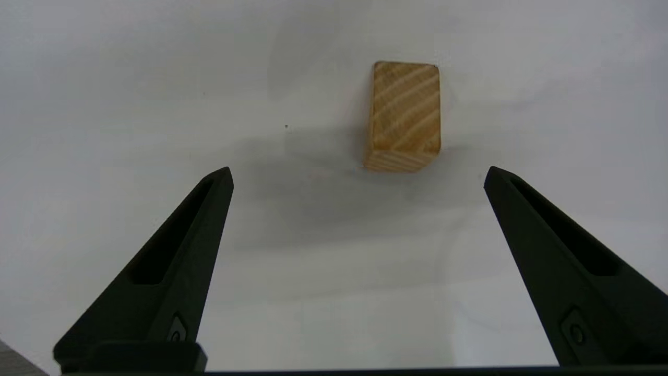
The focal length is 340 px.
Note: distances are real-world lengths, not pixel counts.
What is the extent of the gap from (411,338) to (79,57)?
9.57 inches

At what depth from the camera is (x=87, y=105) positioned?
0.141 meters

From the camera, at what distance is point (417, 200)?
168 millimetres

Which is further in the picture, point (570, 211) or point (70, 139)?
point (570, 211)

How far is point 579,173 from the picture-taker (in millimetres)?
157

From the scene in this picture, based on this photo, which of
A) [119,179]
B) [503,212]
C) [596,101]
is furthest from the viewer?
[119,179]

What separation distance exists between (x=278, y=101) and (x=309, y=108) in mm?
13

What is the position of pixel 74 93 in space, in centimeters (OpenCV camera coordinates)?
(-10.9, -4.1, 13.7)

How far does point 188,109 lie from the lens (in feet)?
0.463

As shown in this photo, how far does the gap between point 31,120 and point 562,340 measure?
0.688ft

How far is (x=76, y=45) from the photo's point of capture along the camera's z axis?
127 millimetres

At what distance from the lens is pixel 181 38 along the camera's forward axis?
0.125m

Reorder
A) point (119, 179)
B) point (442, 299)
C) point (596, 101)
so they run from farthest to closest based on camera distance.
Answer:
point (442, 299) > point (119, 179) > point (596, 101)

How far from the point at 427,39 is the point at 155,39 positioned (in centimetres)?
10.2

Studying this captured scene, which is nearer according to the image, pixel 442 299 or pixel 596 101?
pixel 596 101

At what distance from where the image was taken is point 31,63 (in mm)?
131

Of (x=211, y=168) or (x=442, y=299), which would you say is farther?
(x=442, y=299)

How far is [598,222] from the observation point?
0.175m

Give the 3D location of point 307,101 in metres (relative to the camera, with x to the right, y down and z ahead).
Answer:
(-0.013, -0.037, 0.139)

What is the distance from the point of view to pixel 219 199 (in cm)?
11.0

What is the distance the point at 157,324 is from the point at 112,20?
115 mm

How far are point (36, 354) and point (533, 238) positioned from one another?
13.51 inches

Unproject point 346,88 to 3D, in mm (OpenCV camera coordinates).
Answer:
(3, -42, 136)
